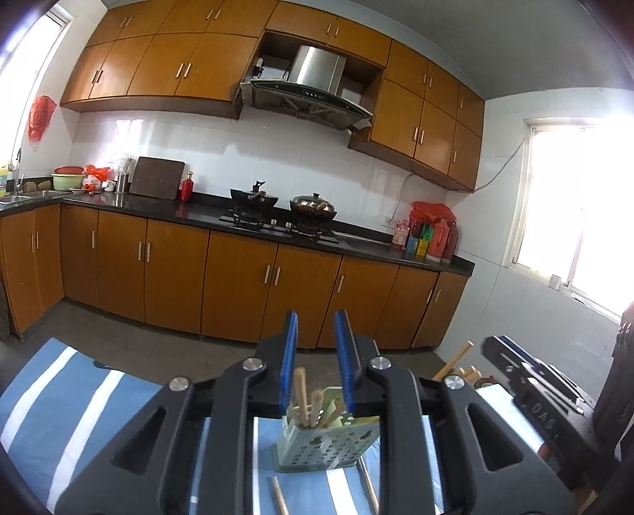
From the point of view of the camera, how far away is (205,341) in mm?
1402

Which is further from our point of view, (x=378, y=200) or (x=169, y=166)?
(x=378, y=200)

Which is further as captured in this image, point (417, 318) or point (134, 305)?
point (417, 318)

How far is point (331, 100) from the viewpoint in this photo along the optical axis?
1289 mm

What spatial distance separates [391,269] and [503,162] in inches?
55.05

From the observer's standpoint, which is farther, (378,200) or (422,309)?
(378,200)

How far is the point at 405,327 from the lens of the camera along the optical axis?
1.734 metres

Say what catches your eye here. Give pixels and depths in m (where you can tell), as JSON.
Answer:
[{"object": "blue-and-white striped cloth", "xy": [79, 416]}, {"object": "pale green perforated utensil holder", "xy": [320, 443], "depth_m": 0.238}]

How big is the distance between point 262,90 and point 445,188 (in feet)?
6.239

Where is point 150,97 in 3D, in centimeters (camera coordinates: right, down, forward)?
(-111.2, -107.9, 107.2)

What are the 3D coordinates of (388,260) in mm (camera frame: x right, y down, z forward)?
(464, 13, 1526)

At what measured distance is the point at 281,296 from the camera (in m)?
1.422

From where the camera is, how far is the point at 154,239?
1.141 m

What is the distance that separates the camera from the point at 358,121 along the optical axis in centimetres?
149.2

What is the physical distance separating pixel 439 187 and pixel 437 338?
4.716 ft

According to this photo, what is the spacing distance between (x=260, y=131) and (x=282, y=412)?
6.315 ft

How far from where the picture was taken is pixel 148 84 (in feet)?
3.302

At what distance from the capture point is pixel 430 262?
5.802 feet
